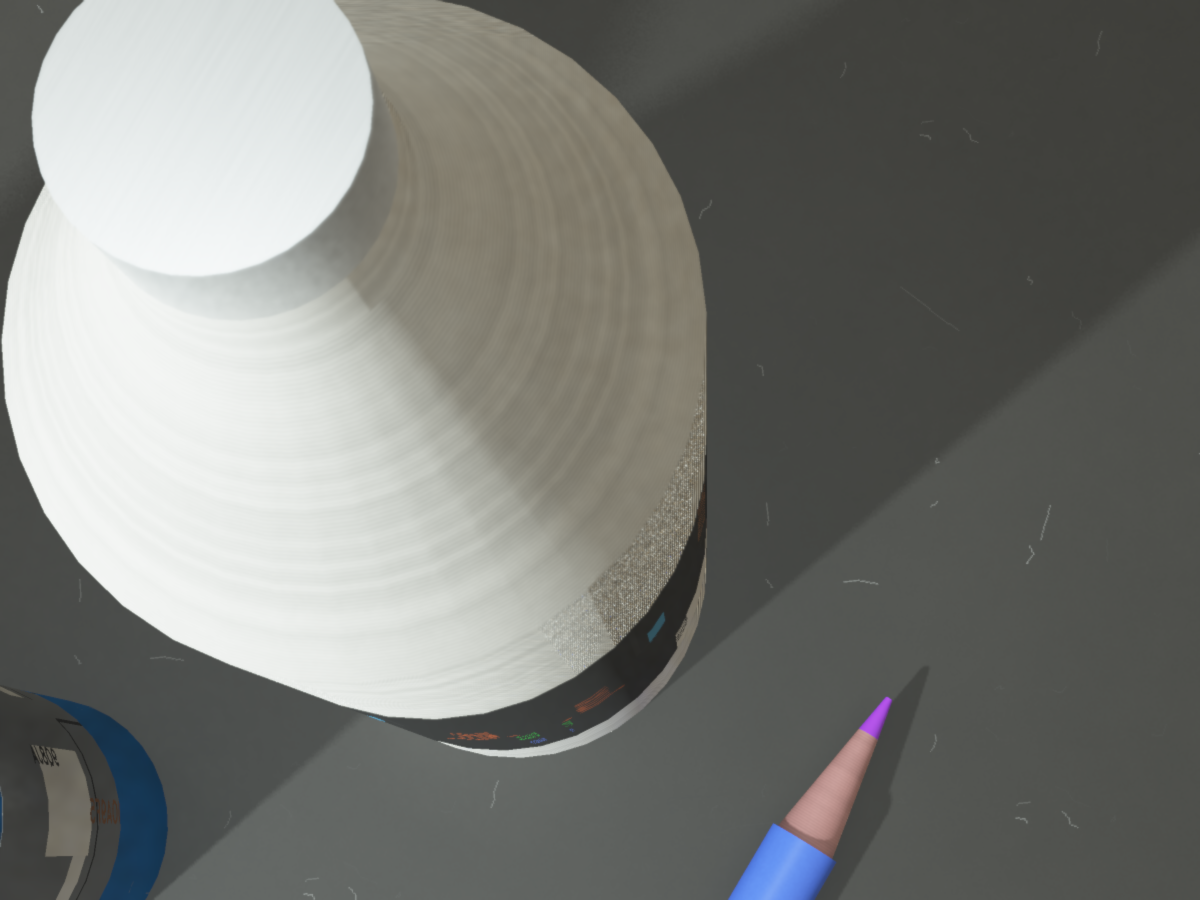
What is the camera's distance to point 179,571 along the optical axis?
0.24 metres

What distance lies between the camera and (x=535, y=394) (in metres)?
0.23

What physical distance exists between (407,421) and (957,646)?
28.5 centimetres

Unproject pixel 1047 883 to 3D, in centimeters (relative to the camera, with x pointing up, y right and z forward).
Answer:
(-9.7, 10.0, 46.9)

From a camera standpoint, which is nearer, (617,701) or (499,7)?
(617,701)

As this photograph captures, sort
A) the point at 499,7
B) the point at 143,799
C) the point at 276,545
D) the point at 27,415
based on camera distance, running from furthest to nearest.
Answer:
the point at 499,7, the point at 143,799, the point at 27,415, the point at 276,545

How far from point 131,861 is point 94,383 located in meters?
0.25

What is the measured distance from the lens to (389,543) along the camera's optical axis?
0.758 ft

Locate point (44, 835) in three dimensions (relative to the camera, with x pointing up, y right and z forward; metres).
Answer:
(-0.072, -0.104, 0.391)

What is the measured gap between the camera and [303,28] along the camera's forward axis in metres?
0.18

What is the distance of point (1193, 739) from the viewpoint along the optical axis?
47.3cm

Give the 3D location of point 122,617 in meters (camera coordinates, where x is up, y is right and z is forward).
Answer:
(-0.039, -0.112, 0.490)

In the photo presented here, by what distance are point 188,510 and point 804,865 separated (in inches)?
10.16

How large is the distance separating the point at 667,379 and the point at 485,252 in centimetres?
4.0

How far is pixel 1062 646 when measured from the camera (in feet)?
1.57

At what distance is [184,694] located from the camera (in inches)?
19.14

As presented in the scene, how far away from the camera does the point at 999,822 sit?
0.47m

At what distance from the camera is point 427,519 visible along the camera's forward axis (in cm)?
23.0

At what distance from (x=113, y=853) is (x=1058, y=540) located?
22.2cm

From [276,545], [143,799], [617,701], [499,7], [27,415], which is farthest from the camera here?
[499,7]

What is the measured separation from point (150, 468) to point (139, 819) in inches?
9.79

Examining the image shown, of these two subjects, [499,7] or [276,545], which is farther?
[499,7]
